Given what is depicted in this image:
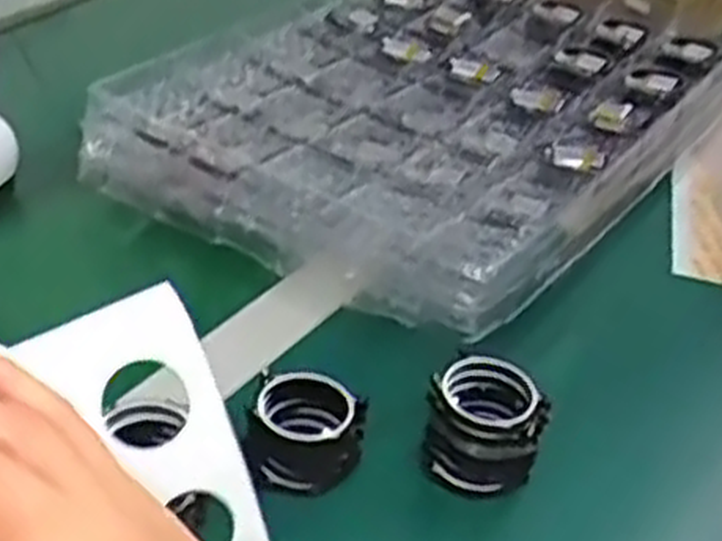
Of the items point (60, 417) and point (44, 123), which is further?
point (44, 123)

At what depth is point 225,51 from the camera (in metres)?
0.79

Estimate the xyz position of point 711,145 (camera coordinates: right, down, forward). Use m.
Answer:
(0.272, -0.097, 0.838)

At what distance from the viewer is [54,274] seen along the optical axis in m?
0.74

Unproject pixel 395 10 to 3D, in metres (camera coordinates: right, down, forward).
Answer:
(0.030, -0.223, 0.912)

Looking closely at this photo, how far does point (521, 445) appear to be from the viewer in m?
0.50

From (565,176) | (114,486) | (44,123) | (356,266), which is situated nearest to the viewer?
(114,486)

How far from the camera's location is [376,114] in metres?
0.75

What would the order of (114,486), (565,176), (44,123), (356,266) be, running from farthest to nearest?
(44,123)
(565,176)
(356,266)
(114,486)

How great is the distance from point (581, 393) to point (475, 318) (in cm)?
10.9

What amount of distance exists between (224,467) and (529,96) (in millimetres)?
519

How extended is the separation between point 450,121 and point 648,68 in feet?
0.68

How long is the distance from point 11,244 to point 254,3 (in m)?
0.50

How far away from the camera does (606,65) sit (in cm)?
86.3

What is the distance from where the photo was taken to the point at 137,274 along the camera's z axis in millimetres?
742

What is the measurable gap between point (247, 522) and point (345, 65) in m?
0.53

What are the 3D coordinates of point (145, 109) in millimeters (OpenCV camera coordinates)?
(-145, -108, 709)

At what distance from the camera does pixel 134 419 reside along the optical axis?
0.47 meters

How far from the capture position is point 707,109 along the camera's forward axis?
0.86 meters

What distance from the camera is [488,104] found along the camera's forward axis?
30.96 inches

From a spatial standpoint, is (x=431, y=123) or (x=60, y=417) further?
(x=431, y=123)

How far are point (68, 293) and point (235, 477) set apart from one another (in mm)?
426
